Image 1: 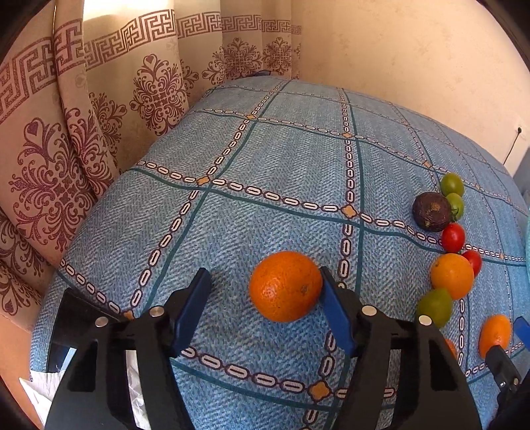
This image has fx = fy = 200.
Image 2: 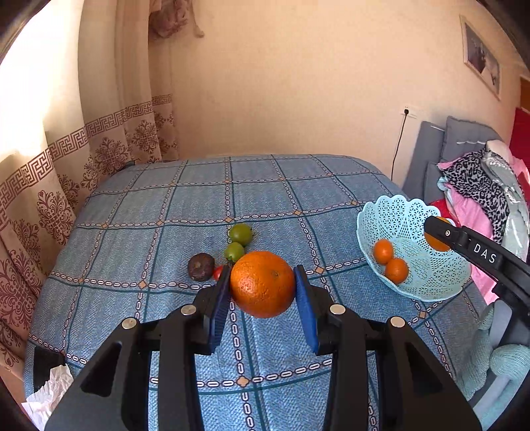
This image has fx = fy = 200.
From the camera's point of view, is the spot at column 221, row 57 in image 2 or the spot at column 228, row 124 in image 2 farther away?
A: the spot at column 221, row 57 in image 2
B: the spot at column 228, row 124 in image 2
B
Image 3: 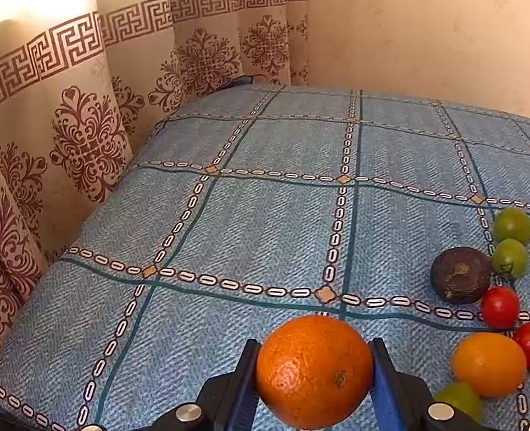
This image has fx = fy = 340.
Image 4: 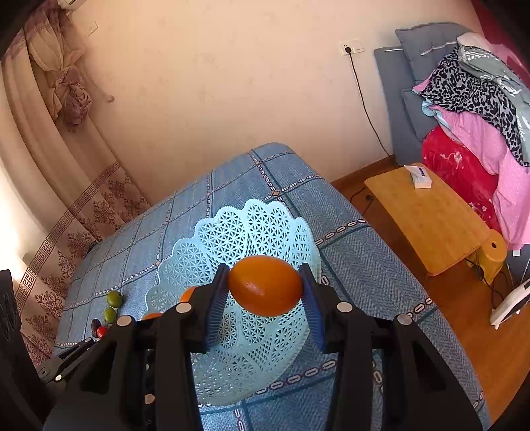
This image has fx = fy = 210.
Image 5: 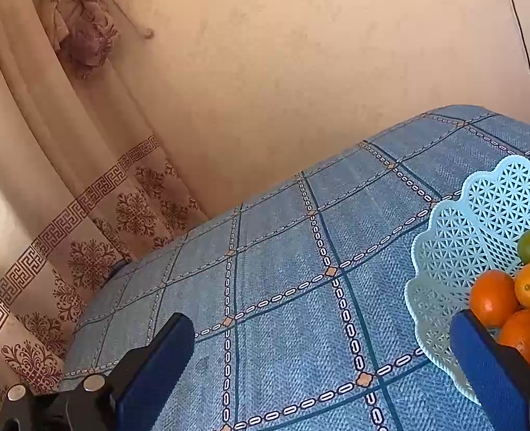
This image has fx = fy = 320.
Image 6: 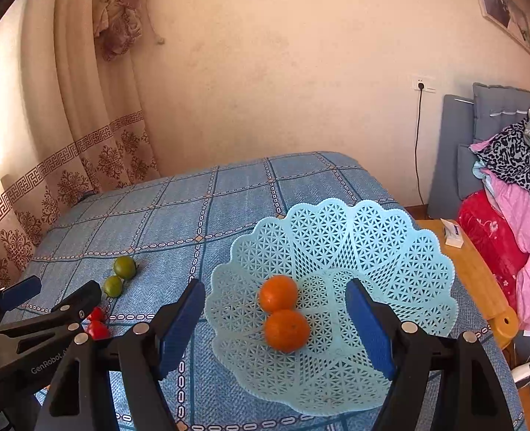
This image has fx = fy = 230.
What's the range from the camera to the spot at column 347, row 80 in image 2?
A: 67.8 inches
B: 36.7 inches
B
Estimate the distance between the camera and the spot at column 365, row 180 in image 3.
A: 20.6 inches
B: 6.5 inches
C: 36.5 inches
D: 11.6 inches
D
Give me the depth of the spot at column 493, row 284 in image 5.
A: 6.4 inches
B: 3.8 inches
A
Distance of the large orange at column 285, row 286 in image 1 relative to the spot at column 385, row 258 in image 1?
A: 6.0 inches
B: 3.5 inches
B
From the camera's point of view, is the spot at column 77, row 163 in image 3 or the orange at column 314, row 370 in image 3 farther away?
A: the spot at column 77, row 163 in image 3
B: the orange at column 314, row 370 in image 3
A
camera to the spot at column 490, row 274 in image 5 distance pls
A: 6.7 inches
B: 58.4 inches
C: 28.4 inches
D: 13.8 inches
A
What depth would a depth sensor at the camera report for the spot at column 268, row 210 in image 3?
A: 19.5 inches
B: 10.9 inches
B
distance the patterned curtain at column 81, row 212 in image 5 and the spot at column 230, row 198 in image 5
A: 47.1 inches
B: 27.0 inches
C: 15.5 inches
B
